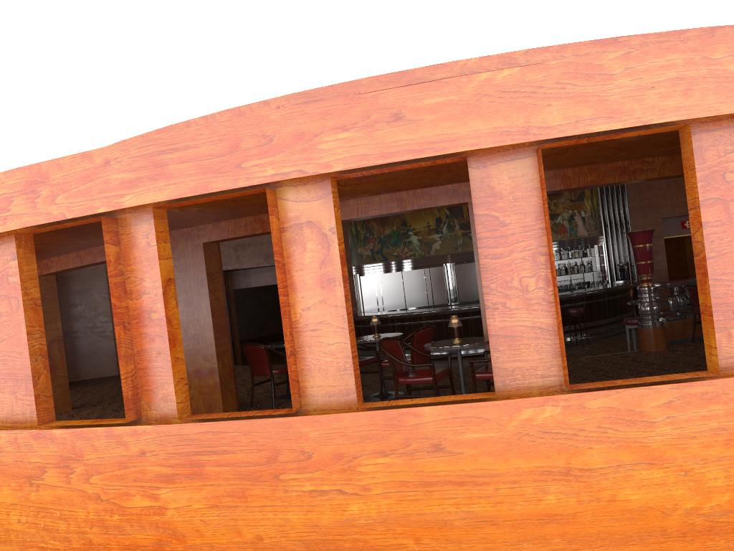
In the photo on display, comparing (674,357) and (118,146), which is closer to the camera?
(118,146)

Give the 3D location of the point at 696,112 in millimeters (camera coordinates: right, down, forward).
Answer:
(1844, -962, 3558)

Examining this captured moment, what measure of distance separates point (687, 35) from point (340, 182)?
388 cm

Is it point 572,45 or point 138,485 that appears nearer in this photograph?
point 138,485

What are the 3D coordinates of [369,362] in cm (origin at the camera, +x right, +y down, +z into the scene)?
(3, 95, 769)

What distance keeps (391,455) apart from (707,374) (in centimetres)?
189

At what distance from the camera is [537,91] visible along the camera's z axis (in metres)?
3.64

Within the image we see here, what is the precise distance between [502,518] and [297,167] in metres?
2.42

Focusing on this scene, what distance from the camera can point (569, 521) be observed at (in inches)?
144

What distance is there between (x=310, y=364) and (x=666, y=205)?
13831mm

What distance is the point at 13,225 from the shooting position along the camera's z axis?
462cm

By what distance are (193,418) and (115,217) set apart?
5.08 ft

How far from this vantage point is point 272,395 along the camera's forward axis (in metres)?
7.75

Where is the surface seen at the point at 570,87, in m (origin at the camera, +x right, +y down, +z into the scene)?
(1.16, -1.12, 3.62)

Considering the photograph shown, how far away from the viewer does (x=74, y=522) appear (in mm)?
4534

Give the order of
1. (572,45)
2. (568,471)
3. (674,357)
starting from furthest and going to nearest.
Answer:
(674,357) > (572,45) > (568,471)

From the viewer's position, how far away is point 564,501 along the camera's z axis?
3.66 meters

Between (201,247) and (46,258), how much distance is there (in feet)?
10.2

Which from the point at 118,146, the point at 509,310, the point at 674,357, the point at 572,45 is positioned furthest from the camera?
the point at 674,357

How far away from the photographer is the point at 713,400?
11.7 feet

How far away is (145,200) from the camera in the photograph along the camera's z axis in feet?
13.8

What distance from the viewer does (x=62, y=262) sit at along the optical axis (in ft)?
28.7

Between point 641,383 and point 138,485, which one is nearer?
point 641,383
